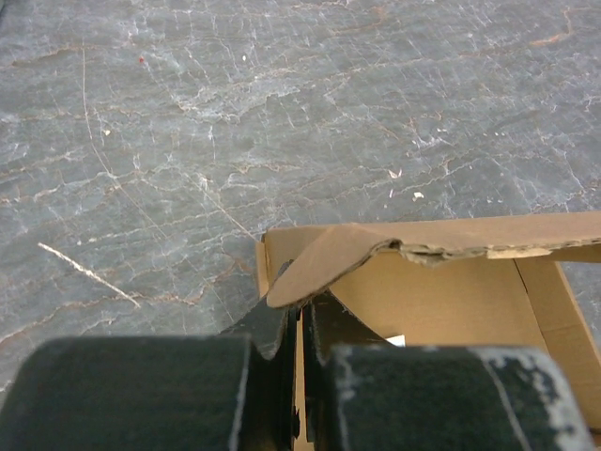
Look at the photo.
[request] I need to know which of point (435, 167) and point (500, 324) is farther from the camera.
[reply] I'd go with point (435, 167).
[request] Depth order question: does point (129, 149) come after point (405, 343) going away from the camera? True or false?
[reply] true
[request] Estimate how far point (405, 343) lies from point (435, 167) in the physical scene. In cm, please. Roughly is fine.
[reply] It comes to 29 cm.
